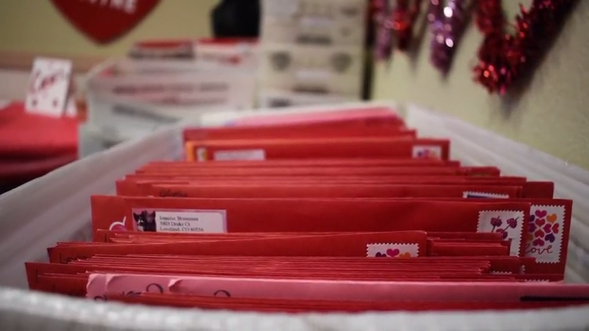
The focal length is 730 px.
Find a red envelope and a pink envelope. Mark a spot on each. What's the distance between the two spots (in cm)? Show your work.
Red envelope: pixel (318, 148), depth ≈ 47.6 cm
Pink envelope: pixel (318, 117), depth ≈ 57.0 cm
Difference across the image ≈ 2.6 cm
Depth difference = 57.0 − 47.6 = 9.4 cm
Straight-line distance = √(difference across the image² + depth difference²) = √(2.6² + 9.4²) = 9.8 cm
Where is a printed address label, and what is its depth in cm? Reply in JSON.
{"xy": [191, 221], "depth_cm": 38.0}
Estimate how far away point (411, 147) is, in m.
0.465
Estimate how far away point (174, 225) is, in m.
0.381
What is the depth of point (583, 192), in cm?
37.9
